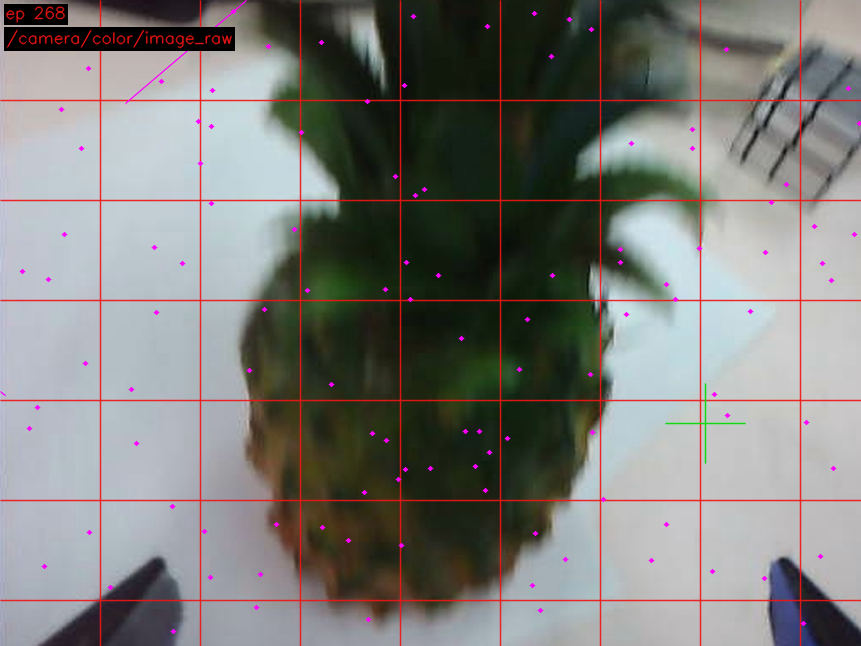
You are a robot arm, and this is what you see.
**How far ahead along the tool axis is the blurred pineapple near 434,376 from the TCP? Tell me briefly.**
Approx. 6 cm.

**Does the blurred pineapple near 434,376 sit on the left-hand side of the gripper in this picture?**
Yes.

